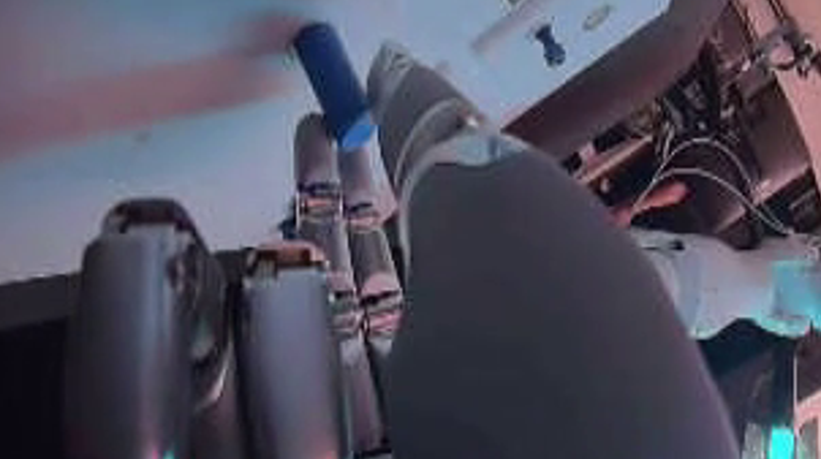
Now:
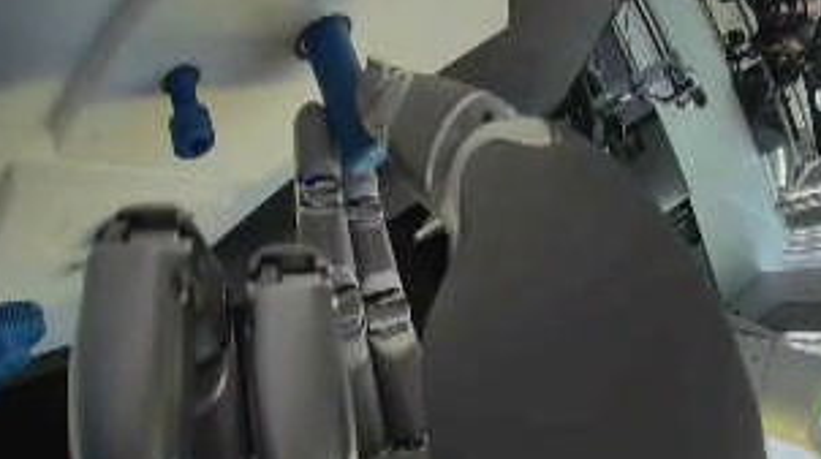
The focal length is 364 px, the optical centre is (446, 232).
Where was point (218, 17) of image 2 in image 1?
[566, 3]
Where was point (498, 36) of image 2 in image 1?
[660, 16]
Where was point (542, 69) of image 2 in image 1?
[681, 38]
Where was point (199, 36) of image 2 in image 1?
[557, 11]
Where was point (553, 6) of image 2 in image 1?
out of view
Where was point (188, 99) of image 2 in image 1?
[549, 39]
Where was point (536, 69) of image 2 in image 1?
[678, 38]
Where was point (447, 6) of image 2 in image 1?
[640, 0]
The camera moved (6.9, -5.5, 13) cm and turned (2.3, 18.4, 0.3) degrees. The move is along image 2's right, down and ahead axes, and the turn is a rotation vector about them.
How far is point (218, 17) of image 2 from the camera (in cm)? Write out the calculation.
Match in image 1: (566, 3)
Lens distortion: too large to triangulate
Depth: about 8.3 cm
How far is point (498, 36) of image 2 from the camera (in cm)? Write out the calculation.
Match in image 1: (660, 16)
Lens distortion: too large to triangulate
Depth: about 22.5 cm
